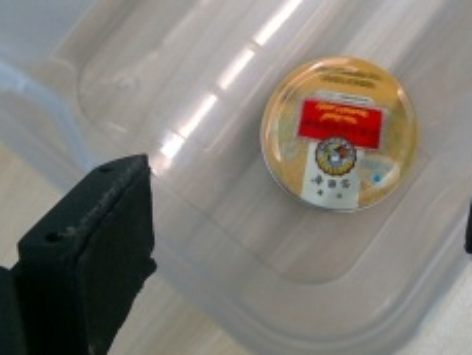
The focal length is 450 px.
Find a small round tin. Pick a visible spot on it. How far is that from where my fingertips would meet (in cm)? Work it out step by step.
Where the fingertips would meet: at (310, 184), depth ≈ 11.4 cm
Small round tin: at (341, 133), depth ≈ 20.1 cm
Forward = object depth - fingertip depth = 20.1 - 11.4 = 8.7 cm
Right of the fingertips ≈ 2.1 cm
Down from the fingertips ≈ -1.7 cm
Distance = √(forward² + right² + down²) = √(8.7² + 2.1² + (-1.7)²) = 9.1 cm
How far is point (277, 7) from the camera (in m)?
0.238
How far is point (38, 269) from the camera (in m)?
0.066
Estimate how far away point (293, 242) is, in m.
0.221
